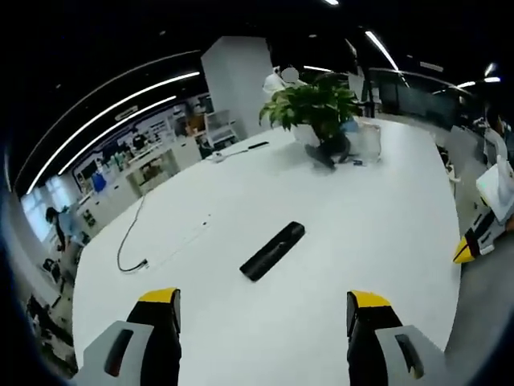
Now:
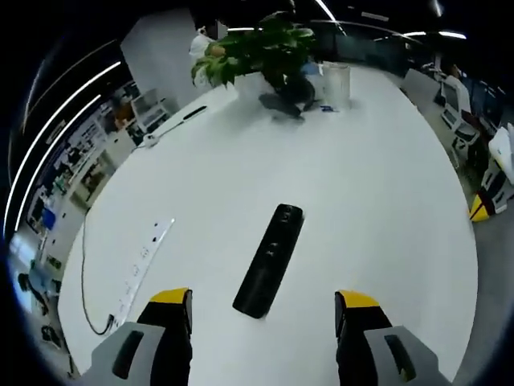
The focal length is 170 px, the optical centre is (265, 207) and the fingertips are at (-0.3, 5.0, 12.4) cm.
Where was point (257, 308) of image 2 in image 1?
[254, 273]
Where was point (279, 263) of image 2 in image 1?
[279, 254]
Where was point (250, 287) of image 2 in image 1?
[256, 261]
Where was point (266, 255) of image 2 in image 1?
[273, 247]
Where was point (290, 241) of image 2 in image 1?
[290, 244]
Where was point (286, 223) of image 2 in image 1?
[293, 233]
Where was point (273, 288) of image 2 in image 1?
[269, 266]
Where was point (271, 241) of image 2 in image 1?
[280, 240]
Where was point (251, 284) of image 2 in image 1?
[258, 259]
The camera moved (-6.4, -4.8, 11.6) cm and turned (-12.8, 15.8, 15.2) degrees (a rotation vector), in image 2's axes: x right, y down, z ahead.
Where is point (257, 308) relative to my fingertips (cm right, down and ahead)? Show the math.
Match in image 1: (254, 273)
Lens distortion: too large to triangulate
Depth by eye ~ 16.3 cm
Right of the camera ~ -0.9 cm
Down from the camera ~ 11.1 cm
Offset = (right, down, depth) - fingertips = (-0.9, 11.1, 16.3) - (-0.3, 5.0, 12.4) = (-0.6, 6.1, 3.9) cm
Between the fingers? no
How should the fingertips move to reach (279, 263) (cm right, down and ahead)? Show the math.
Match in image 1: (279, 254)
Lens distortion: small
With the camera's turn undone = (279, 254) rotated by (12.8, -15.8, -15.2) degrees = (239, 216)
Disparity in y = 216 - 263 = -47 px
Pixels from centre = 216 - 207 = 9 px
Depth = (focal length * move down - pixels from centre * move ahead) / disparity = (170 * (-4.8) - 9 * 11.6) / (-47) = (-816 - 104.4) / (-47) = -920.4 / (-47) = 19.6 cm
Right of the camera ~ 1.6 cm
Down from the camera ~ 6.7 cm
Offset = (right, down, depth) - fingertips = (1.6, 6.7, 19.6) - (-0.3, 5.0, 12.4) = (1.9, 1.7, 7.2) cm
Between the fingers? no
